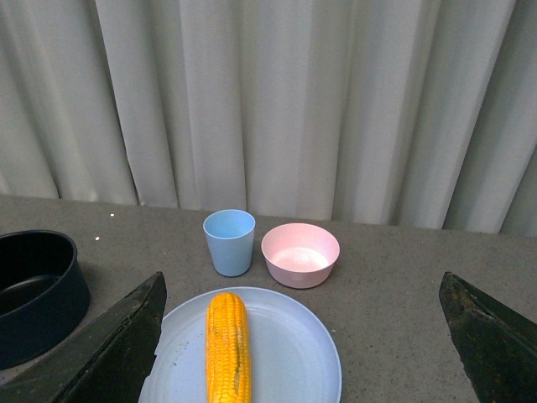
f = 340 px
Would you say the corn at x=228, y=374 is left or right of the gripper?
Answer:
Left
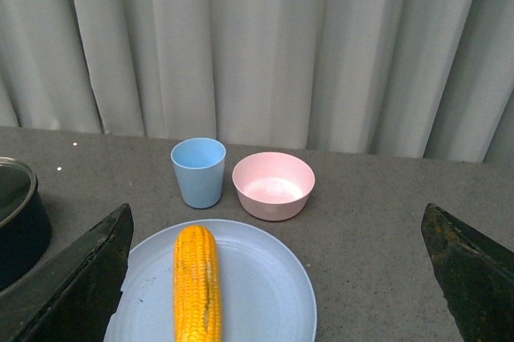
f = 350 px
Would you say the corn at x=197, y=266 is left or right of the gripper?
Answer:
Left
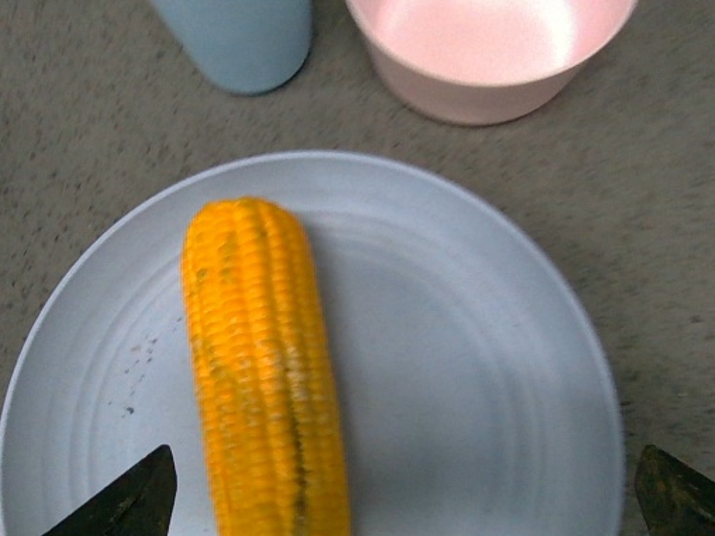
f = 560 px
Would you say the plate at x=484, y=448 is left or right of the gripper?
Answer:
Right
